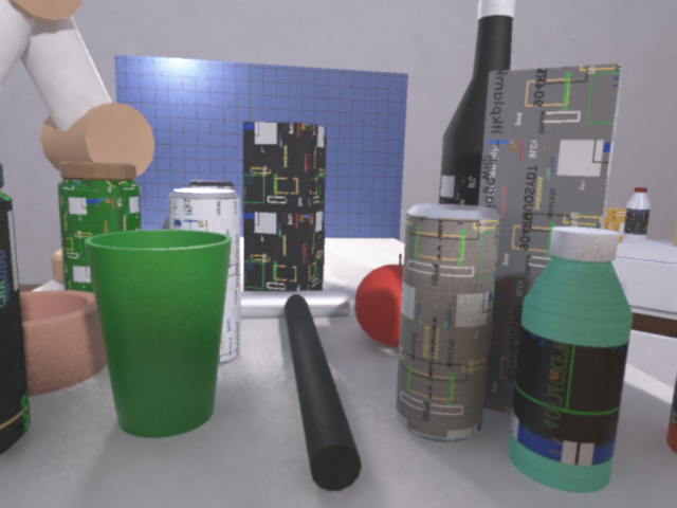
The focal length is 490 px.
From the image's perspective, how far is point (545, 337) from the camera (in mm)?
240

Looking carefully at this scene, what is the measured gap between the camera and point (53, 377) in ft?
1.083

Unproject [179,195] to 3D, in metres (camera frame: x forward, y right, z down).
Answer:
(0.355, -0.115, -0.042)

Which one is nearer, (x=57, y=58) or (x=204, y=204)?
(x=204, y=204)

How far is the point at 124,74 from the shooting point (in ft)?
3.164

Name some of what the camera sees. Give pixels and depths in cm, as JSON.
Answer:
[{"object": "can", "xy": [445, 319], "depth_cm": 26.8}, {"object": "box", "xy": [284, 205], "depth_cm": 52.8}, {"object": "hammer", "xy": [314, 380], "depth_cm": 30.2}, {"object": "cup", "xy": [161, 324], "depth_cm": 26.2}]

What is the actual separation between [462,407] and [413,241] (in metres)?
0.098

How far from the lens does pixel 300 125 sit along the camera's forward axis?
510 millimetres

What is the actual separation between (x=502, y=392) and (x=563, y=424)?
81 millimetres

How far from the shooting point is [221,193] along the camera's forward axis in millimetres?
360

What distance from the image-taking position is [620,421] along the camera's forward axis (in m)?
0.315

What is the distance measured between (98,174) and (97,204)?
26 millimetres

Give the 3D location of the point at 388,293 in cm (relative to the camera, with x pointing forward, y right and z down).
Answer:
(40.5, 4.1, 3.3)

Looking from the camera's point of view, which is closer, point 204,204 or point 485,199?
point 485,199

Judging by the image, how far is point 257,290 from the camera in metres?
0.551

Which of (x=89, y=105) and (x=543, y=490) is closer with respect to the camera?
(x=543, y=490)

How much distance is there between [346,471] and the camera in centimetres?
23.6

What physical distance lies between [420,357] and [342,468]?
76 millimetres
